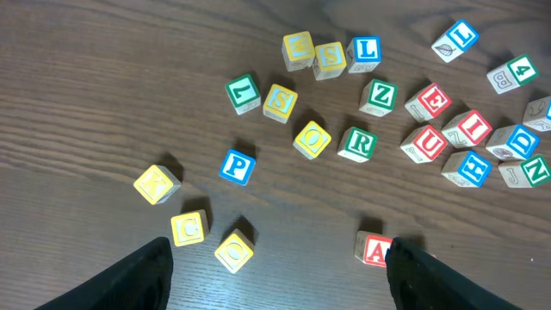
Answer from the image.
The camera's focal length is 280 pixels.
<question>Which border of the frame, left or right, lies nearest the pale block at (536, 120)?</question>
<answer>right</answer>
<question>If the photo were read like a map with north at the top, which of the yellow block at (234, 252) or the pale block at (536, 120) would be further north?</question>
<answer>the pale block</answer>
<question>Suppose a hand passes sideways just in front of the lens, blocking the yellow block at (234, 252) earlier than the pale block at (536, 120). From which side, right or left, did it enter?</question>
<answer>left</answer>
